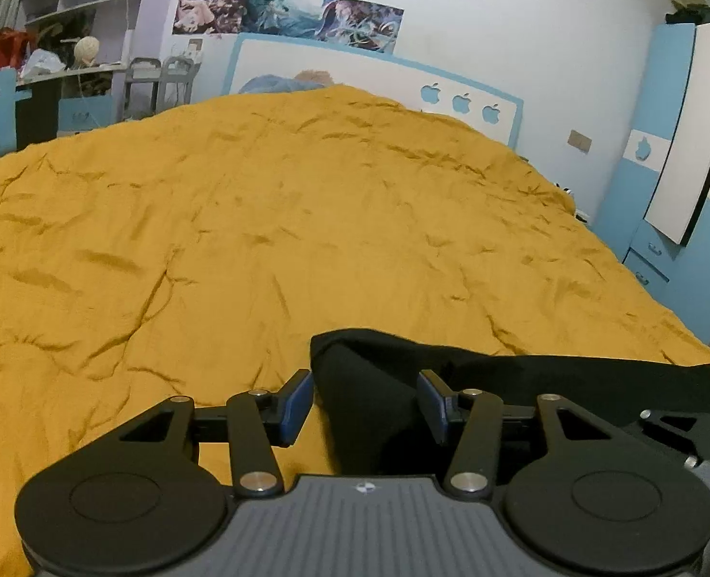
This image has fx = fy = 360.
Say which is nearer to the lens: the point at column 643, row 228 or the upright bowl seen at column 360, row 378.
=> not in the image
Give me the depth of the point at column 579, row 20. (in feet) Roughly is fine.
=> approx. 5 feet
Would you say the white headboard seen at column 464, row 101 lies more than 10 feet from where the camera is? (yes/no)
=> no
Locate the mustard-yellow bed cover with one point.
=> column 267, row 212
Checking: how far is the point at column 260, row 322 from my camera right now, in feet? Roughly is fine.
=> approx. 1 foot
